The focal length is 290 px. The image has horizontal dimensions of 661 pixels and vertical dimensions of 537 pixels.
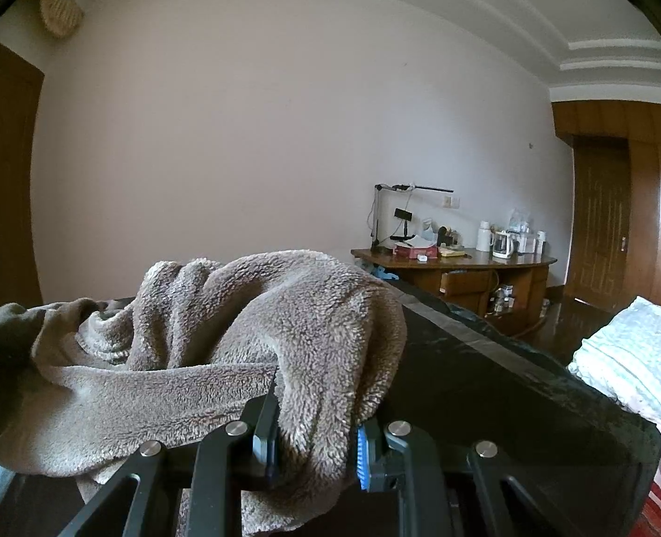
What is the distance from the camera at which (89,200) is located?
1.223 meters

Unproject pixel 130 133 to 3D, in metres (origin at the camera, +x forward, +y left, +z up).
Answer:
(1.222, 1.090, 0.788)

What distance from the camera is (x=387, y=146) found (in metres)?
1.740

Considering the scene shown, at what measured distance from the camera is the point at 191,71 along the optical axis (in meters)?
1.249

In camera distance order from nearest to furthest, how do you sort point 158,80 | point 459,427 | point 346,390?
point 346,390 < point 459,427 < point 158,80

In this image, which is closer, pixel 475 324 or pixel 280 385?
pixel 280 385

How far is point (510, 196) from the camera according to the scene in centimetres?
226.6

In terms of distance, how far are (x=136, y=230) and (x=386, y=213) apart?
4.919 ft

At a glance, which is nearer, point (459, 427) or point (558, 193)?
point (459, 427)

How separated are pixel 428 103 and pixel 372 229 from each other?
1.053m

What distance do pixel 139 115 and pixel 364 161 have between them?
4.457 feet

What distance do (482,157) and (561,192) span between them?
1648 mm

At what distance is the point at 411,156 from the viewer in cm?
181.9

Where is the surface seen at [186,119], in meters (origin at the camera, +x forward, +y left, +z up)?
(1.315, 0.770, 0.837)

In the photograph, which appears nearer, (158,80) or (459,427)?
(459,427)

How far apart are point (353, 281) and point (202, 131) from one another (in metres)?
1.626

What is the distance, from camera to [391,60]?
1.630 metres

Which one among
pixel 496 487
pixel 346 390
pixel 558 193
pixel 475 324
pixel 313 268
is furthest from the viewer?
pixel 558 193

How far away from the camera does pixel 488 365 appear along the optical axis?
1.151 ft

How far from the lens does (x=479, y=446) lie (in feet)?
0.205

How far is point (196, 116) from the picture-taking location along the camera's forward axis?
1330 mm

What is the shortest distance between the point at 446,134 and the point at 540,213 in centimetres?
156.1

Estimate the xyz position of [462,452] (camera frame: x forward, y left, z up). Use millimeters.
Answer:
(66, -39, -51)
